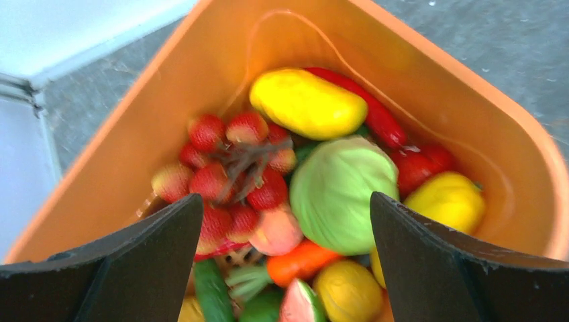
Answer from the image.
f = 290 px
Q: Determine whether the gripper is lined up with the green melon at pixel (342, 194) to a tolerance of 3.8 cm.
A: Nope.
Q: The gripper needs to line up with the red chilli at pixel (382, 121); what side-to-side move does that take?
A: Right 9.4 cm.
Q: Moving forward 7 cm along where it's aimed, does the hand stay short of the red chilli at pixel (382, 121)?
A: Yep.
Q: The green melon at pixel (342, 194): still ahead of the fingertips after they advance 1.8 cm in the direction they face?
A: Yep.
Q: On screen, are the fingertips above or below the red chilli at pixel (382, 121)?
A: Below.
